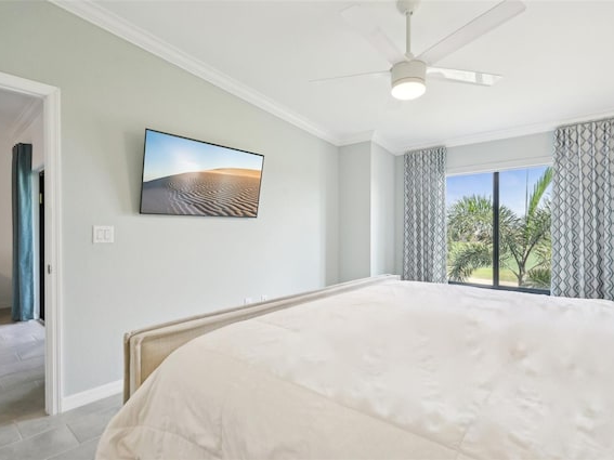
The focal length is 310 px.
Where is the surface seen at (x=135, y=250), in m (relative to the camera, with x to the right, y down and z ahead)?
(-1.27, 0.15, 2.35)

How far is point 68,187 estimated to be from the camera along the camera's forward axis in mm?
2038

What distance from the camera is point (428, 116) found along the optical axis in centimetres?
355

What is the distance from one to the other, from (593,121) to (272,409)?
4.49 meters

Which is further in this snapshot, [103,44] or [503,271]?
[503,271]

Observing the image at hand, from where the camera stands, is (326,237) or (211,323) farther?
(326,237)

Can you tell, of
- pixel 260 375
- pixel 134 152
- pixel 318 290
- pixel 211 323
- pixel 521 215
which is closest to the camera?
pixel 260 375

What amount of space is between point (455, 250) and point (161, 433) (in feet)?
14.8

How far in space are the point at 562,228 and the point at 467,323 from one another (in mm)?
3224

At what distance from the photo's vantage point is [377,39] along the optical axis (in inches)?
65.9

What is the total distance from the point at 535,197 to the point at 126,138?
4683 mm

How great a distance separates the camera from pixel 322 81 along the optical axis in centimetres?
213

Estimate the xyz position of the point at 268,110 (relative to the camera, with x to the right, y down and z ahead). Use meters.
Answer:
(-0.42, -1.29, 3.37)

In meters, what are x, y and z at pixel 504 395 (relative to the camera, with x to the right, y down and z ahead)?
(0.47, 0.39, 0.72)

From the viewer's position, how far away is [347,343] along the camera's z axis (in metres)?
1.04

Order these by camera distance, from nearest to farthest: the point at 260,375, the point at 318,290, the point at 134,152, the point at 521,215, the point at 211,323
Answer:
the point at 260,375 → the point at 211,323 → the point at 318,290 → the point at 134,152 → the point at 521,215

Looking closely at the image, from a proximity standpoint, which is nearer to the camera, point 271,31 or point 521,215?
point 271,31

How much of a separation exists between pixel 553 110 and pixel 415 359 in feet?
12.3

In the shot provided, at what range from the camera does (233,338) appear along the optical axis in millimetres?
1092

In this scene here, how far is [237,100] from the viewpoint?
3074mm

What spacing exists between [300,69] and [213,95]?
2.72 ft

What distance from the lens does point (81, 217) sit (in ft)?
6.87

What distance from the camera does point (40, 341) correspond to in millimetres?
3351
